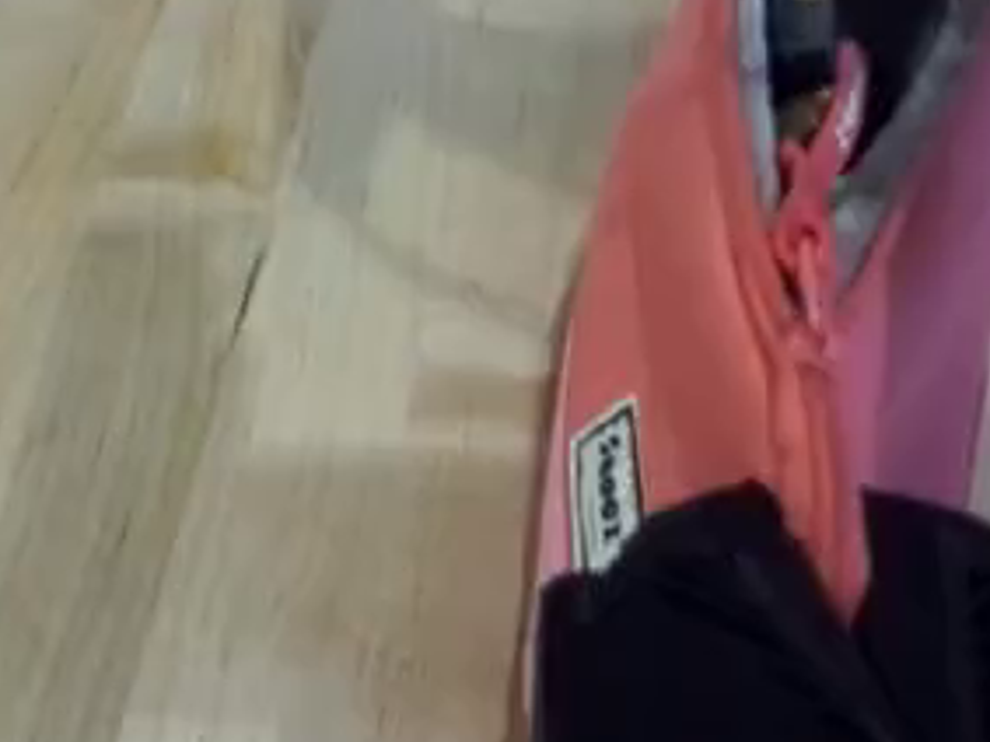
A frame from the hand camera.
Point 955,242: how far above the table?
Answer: It's 9.8 centimetres up.
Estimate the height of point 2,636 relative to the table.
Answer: It's 0.0 centimetres up.
